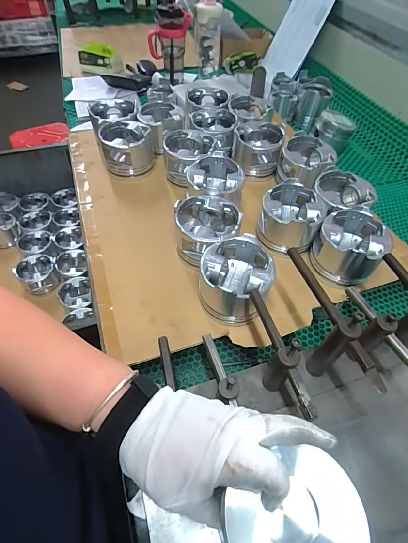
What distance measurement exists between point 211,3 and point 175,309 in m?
1.127

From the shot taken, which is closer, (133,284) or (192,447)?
(192,447)

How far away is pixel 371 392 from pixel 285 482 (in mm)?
211

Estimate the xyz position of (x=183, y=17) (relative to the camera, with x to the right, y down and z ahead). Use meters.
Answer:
(-0.067, -0.843, 0.999)

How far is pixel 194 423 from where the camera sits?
0.792 feet

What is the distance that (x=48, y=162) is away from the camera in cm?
110.5

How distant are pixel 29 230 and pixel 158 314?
764mm

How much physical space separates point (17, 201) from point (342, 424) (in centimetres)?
120.0

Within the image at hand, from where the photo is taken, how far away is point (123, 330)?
0.424m

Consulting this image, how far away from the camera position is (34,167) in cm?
110.2

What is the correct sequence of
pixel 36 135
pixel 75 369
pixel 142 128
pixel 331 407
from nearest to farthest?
pixel 75 369, pixel 331 407, pixel 142 128, pixel 36 135

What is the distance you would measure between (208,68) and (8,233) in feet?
3.136

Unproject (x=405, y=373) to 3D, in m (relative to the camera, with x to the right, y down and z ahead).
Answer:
(0.254, 0.129, 0.380)

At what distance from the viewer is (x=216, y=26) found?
1.083m

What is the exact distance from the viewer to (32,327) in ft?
0.890

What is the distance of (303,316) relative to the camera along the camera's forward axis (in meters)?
0.452

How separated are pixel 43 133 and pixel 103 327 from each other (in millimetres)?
1564

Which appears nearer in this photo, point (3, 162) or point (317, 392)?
point (317, 392)

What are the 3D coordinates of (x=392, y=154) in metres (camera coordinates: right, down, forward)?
(0.553, -0.344, 0.885)

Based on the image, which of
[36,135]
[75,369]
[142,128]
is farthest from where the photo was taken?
[36,135]

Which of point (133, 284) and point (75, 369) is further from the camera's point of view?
point (133, 284)

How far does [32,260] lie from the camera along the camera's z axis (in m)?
0.912

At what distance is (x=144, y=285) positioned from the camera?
0.482 metres
